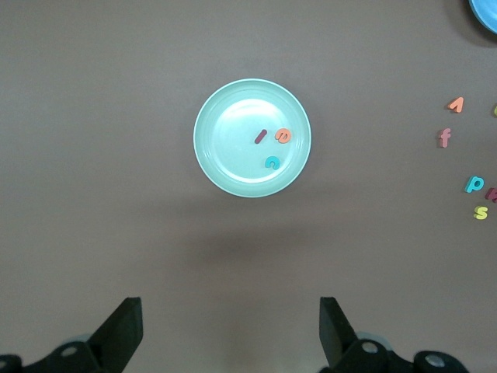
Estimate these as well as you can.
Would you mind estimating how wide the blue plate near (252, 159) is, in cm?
roughly 19.7 cm

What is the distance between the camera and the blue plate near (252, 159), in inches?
roughly 20.9 in

